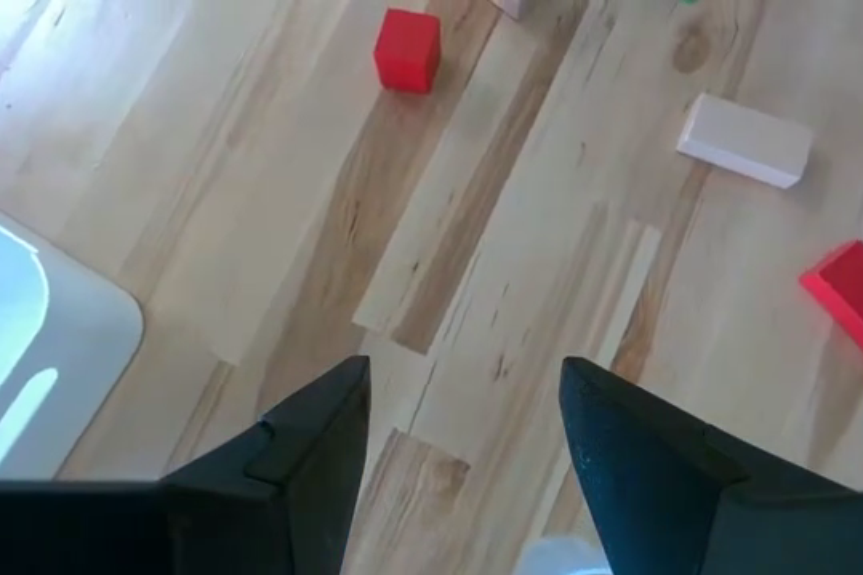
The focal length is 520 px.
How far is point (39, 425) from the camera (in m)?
0.23
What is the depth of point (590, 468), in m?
0.09
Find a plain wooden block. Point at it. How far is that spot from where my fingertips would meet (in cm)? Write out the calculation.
Where the fingertips would meet: pixel (473, 383), depth ≈ 11.0 cm
Plain wooden block: pixel (751, 143), depth ≈ 26.7 cm
Ahead = object depth − fingertip depth = 26.7 − 11.0 = 15.7 cm
Right of the fingertips ≈ 15.9 cm
Down from the fingertips ≈ -9.7 cm
Distance = √(ahead² + right² + down²) = √(15.7² + 15.9² + (-9.7)²) = 24.4 cm
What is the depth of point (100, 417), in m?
0.28
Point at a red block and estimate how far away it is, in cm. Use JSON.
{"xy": [855, 285], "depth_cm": 25.0}
